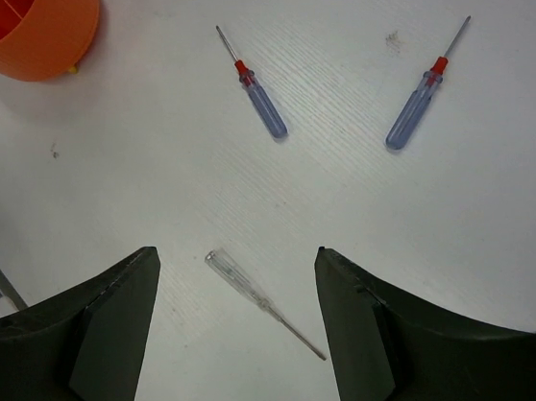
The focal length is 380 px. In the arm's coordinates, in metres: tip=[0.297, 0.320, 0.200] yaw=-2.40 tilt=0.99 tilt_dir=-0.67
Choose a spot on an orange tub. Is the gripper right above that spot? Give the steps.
Orange tub: at (30, 32)
Going straight down, the gripper lands at: (291, 250)
Offset right in the image ≈ -0.212 m
Offset up in the image ≈ 0.192 m
Image right, in the arm's axes = (cos(yaw), sin(yaw)) = (cos(-2.40), sin(-2.40)) = (-0.737, -0.675)
Image up, in the arm's axes = (-sin(yaw), cos(yaw)) = (0.675, -0.737)
Move = offset right × image right + offset up × image up = -0.212 × (-0.737, -0.675) + 0.192 × (0.675, -0.737) = (0.286, 0.002) m
Goal = tip + move = (0.297, 0.320) + (0.286, 0.002) = (0.583, 0.322) m
Distance to move = √(0.286² + 0.002²) = 0.286 m
Lined up (within 0.02 m)? 0.286 ≥ 0.02, so no
